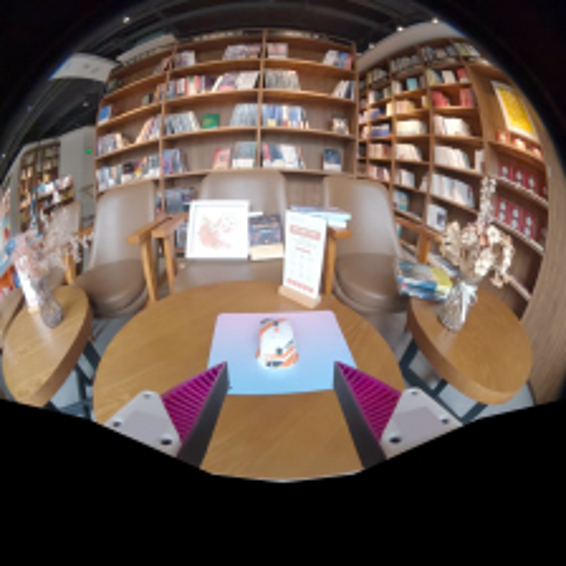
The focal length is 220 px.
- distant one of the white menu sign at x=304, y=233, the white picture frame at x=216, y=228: the white picture frame
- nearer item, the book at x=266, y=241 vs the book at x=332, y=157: the book at x=266, y=241
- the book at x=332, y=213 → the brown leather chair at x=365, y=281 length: 298 mm
